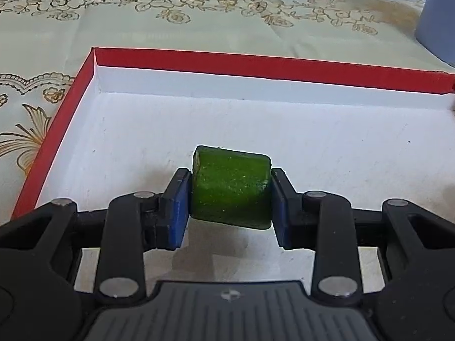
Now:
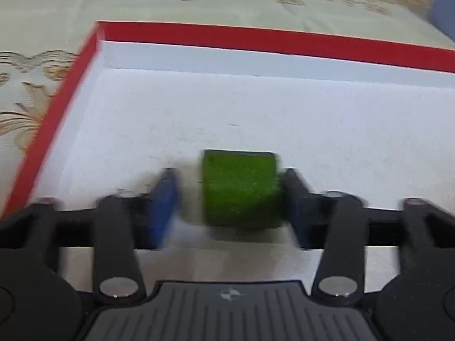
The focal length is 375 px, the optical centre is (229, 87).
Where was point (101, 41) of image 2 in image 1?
[96, 66]
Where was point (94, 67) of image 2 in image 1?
[90, 90]
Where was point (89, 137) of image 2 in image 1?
[86, 158]
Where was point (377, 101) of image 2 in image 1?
[359, 123]
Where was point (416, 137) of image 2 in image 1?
[396, 156]
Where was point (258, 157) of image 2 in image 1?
moved
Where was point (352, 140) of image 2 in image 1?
[334, 160]
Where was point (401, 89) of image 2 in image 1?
[383, 110]
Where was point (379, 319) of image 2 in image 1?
on the gripper
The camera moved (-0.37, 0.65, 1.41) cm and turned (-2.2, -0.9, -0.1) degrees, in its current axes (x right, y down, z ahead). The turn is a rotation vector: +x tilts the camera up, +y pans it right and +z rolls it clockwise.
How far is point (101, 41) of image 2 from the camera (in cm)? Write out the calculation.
Match in image 1: (96, 66)
Lens distortion: too large to triangulate
Depth ≈ 24.0 cm
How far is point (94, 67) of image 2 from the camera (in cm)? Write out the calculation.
Match in image 1: (90, 90)
Lens distortion: too large to triangulate
Depth ≈ 22.9 cm
